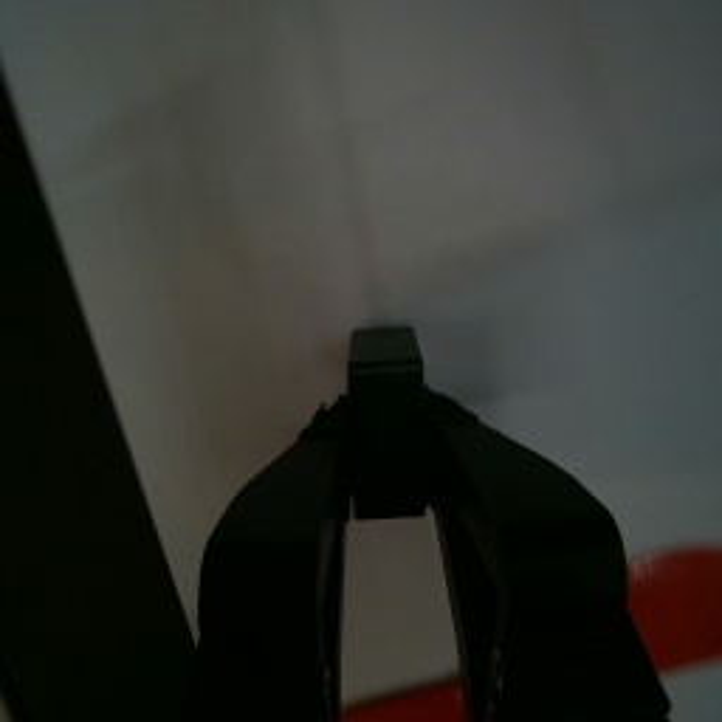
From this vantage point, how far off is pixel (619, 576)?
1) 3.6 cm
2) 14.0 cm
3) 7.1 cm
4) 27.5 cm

3

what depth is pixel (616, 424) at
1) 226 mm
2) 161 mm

2

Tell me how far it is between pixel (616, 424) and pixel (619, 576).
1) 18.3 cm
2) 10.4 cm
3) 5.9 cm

2

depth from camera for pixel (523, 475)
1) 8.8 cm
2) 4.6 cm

1

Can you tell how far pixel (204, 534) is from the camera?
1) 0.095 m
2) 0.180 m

2

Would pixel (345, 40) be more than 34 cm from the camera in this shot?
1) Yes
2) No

2

